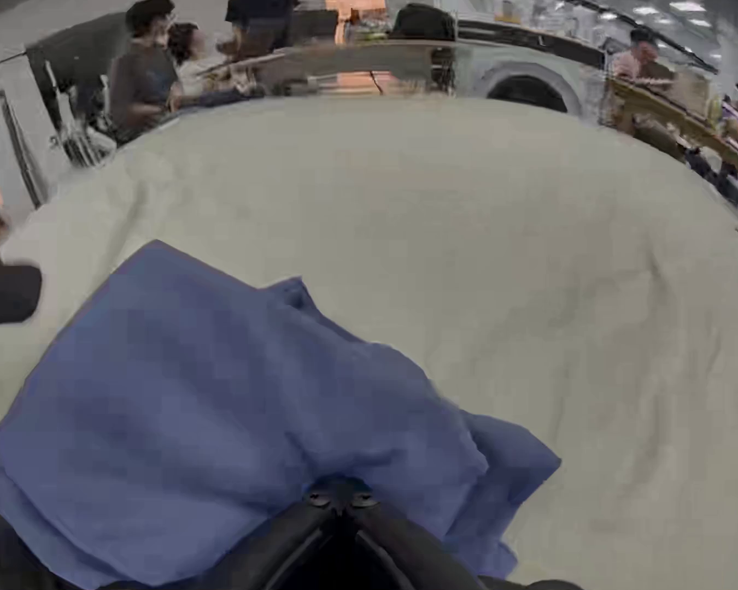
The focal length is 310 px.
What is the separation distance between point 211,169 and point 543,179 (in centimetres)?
36.7

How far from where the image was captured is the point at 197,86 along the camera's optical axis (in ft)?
4.066

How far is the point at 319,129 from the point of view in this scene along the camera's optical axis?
15.93 inches

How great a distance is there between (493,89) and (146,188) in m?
1.259

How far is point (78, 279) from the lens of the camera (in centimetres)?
19.6

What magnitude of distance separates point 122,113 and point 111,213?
1.484 m

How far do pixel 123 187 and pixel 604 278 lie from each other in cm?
55.0

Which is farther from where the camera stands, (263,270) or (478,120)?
(478,120)

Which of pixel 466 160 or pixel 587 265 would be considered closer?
pixel 587 265

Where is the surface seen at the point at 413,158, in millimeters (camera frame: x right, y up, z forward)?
(47, 143, 307)

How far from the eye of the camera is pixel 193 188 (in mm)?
289

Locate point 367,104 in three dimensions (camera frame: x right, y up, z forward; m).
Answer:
(0.006, 0.379, 0.548)

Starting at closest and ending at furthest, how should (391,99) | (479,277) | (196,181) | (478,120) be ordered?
(479,277) < (196,181) < (478,120) < (391,99)

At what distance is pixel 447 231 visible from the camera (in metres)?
0.209

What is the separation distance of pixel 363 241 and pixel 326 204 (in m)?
0.059

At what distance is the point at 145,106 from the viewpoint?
1.109 meters

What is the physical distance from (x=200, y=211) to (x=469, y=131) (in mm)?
366

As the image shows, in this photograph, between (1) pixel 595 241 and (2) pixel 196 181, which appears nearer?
(1) pixel 595 241

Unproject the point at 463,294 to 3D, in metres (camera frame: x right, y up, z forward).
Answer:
(0.052, 0.001, 0.168)

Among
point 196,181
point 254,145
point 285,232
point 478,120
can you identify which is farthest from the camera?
point 478,120

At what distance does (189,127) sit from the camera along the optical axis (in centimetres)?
57.1

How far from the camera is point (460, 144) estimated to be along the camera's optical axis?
348 mm

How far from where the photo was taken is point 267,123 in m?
0.473
